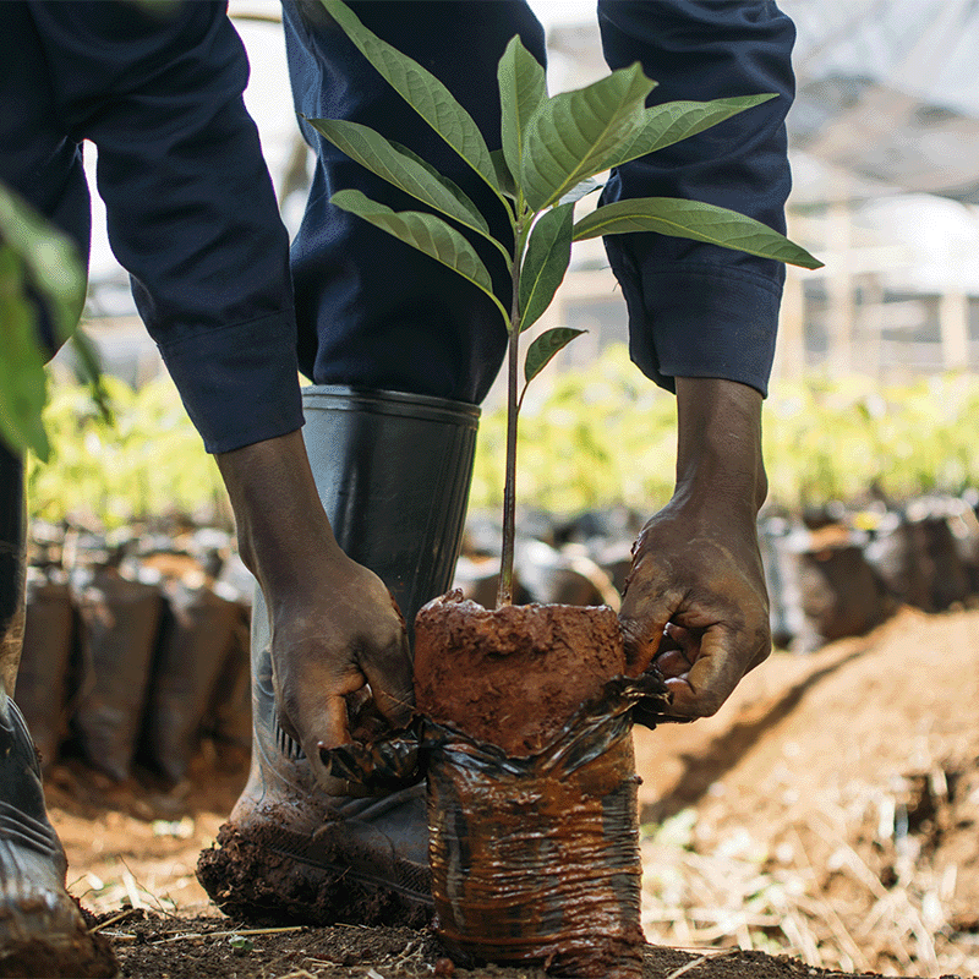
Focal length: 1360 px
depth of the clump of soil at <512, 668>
0.757 m
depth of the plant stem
0.798 m
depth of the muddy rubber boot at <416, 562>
1.017 m
